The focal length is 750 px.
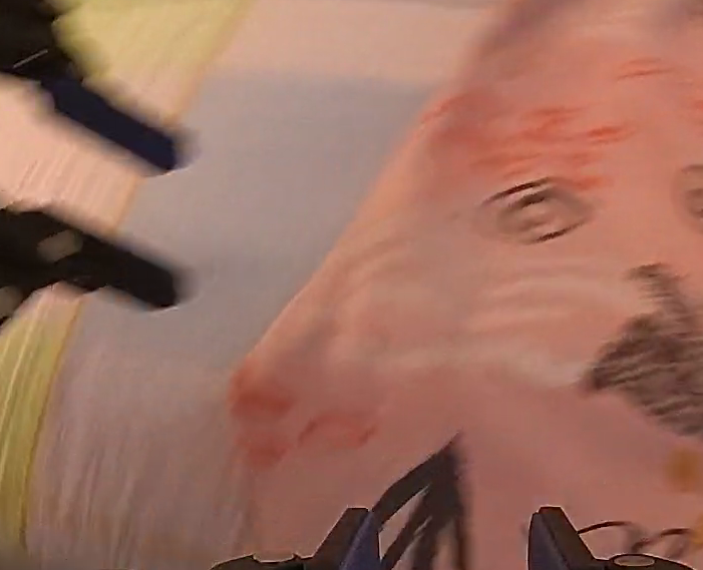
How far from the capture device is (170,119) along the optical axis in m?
0.338

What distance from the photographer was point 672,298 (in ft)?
0.742

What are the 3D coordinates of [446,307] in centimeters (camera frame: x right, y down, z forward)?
(3.2, 0.7, 25.0)

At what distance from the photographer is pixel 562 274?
243mm

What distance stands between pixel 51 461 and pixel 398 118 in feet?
0.641

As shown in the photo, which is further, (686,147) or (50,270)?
(686,147)

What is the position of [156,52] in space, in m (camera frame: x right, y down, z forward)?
(-0.103, -0.121, 0.368)

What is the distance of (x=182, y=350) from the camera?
0.272m

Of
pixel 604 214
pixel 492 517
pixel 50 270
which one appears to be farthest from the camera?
pixel 604 214

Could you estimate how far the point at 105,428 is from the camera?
10.43 inches

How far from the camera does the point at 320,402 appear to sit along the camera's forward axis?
0.248m

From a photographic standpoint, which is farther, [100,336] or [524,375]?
[100,336]

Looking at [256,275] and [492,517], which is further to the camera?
[256,275]

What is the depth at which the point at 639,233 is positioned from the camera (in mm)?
246

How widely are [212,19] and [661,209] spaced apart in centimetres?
24.9

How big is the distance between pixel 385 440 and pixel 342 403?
20mm

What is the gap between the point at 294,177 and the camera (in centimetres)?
30.3

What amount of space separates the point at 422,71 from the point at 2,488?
248mm

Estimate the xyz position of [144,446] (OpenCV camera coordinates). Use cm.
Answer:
(-7.5, 5.6, 25.8)

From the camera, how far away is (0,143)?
14.27 inches

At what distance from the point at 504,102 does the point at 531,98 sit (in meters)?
0.011

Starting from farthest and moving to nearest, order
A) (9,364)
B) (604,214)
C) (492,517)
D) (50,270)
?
1. (9,364)
2. (604,214)
3. (492,517)
4. (50,270)

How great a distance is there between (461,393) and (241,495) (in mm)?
81
